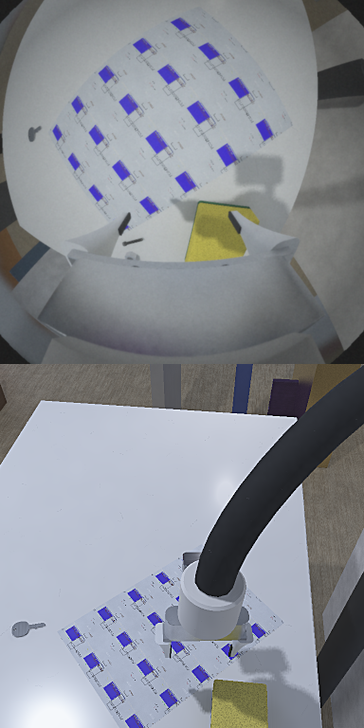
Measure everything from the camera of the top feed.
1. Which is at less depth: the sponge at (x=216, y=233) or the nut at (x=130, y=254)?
Comparing how far the sponge at (x=216, y=233) and the nut at (x=130, y=254) are from the camera, the nearer is the sponge.
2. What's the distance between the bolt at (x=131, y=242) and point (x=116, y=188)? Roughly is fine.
From the bolt at (x=131, y=242) to point (x=116, y=188) it is 88 millimeters.
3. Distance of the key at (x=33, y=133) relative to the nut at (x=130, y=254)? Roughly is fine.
The distance of the nut at (x=130, y=254) from the key at (x=33, y=133) is about 283 millimeters.
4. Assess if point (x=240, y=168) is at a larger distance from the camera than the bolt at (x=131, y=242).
No
